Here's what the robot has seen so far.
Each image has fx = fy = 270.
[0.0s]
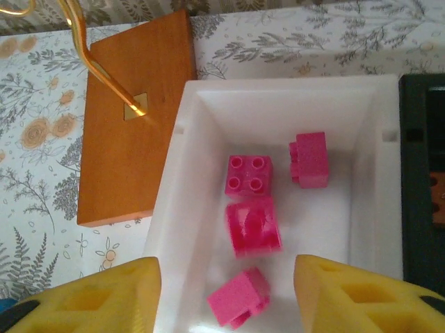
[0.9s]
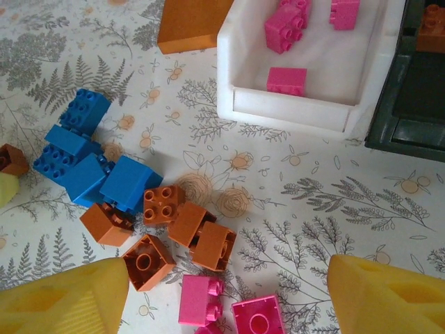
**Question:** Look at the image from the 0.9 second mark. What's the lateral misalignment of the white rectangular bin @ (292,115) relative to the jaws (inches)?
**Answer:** 2 right

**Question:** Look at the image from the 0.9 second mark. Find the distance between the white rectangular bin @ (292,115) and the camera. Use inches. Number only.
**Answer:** 8

